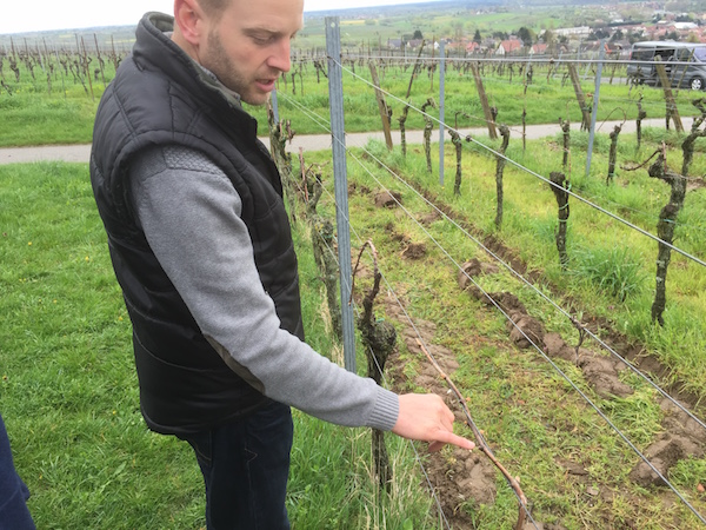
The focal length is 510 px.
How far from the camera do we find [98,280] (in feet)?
15.4

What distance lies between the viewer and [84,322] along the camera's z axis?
4.00m

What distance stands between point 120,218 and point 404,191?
6.55m

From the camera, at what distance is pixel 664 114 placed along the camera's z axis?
12930 millimetres

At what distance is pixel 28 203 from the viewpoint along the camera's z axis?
22.0 feet

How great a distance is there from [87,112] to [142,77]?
47.2 ft

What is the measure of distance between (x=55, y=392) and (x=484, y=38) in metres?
56.0

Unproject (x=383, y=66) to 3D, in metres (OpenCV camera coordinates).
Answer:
(1.21, -7.98, 20.58)

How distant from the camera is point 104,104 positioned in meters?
1.07

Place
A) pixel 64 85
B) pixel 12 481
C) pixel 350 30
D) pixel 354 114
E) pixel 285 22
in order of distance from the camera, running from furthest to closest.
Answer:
pixel 350 30 → pixel 64 85 → pixel 354 114 → pixel 12 481 → pixel 285 22

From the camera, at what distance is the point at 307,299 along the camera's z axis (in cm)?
415

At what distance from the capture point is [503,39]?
42906mm

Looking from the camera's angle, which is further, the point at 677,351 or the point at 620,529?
the point at 677,351

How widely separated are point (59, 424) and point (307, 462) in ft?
5.18

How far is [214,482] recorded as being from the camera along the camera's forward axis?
1.42 m

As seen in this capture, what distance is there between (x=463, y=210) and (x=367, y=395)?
5.45 metres

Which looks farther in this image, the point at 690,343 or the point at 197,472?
the point at 690,343

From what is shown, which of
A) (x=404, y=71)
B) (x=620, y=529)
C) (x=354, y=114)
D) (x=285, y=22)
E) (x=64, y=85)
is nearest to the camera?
(x=285, y=22)

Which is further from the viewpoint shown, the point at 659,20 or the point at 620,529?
the point at 659,20

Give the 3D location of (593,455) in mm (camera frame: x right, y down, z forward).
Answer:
(1340, 1058, 2846)

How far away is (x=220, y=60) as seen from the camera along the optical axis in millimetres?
1009

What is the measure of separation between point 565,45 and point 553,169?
783 inches

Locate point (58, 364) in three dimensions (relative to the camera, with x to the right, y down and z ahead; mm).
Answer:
(-2017, 680, 3498)
